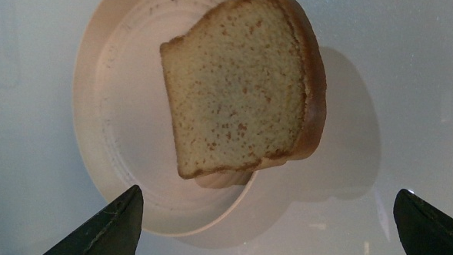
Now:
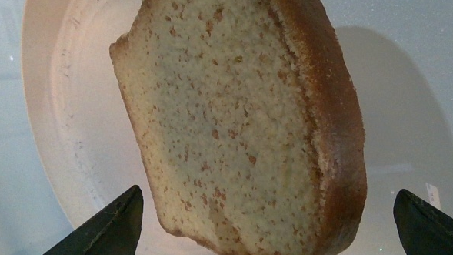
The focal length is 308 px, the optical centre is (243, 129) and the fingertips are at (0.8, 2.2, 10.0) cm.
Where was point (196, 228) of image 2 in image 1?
[217, 160]
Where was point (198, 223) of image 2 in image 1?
[219, 156]
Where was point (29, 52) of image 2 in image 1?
[86, 45]
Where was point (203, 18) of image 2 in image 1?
[248, 25]
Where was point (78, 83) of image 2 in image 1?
[117, 73]
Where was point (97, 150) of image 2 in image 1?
[122, 127]
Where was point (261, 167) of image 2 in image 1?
[273, 102]
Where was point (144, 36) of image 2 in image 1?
[199, 36]
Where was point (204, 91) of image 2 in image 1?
[241, 65]
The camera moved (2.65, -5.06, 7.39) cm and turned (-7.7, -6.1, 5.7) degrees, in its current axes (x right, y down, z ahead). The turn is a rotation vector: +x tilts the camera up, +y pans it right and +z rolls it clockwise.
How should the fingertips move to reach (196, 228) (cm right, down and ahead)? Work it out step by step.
Match in image 1: (217, 160)
Lens distortion: small
With the camera's turn undone = (217, 160) rotated by (7.7, 6.1, -5.7) degrees = (251, 119)
Parallax in y = 119 - 228 = -109 px
Pixels from centre = 119 - 129 = -10 px
Depth = (focal length · move down - pixels from centre · move ahead) / parallax = (308 · (-5.06) - (-10) · 7.39) / (-109) = (-1558.48 - (-73.9)) / (-109) = -1484.58 / (-109) = 13.6 cm
Right of the camera = (x - centre x) · depth / focal length = (196 - 243) · 13.6 / 308 = -2.1 cm
Down from the camera = (y - centre y) · depth / focal length = (228 - 129) · 13.6 / 308 = 4.4 cm
Offset = (right, down, depth) - fingertips = (-2.1, 4.4, 13.6) - (0.8, 2.2, 10.0) = (-2.9, 2.2, 3.6) cm
Between the fingers? no
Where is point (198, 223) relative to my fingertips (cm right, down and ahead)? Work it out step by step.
Match in image 1: (219, 156)
Lens distortion: small
With the camera's turn undone = (219, 156) rotated by (7.7, 6.1, -5.7) degrees = (253, 115)
Parallax in y = 115 - 223 = -108 px
Pixels from centre = 115 - 129 = -14 px
Depth = (focal length · move down - pixels from centre · move ahead) / parallax = (308 · (-5.06) - (-14) · 7.39) / (-108) = (-1558.48 - (-103.46)) / (-108) = -1455.02 / (-108) = 13.5 cm
Right of the camera = (x - centre x) · depth / focal length = (198 - 243) · 13.5 / 308 = -2.0 cm
Down from the camera = (y - centre y) · depth / focal length = (223 - 129) · 13.5 / 308 = 4.1 cm
Offset = (right, down, depth) - fingertips = (-2.0, 4.1, 13.5) - (0.8, 2.2, 10.0) = (-2.8, 1.9, 3.5) cm
Between the fingers? no
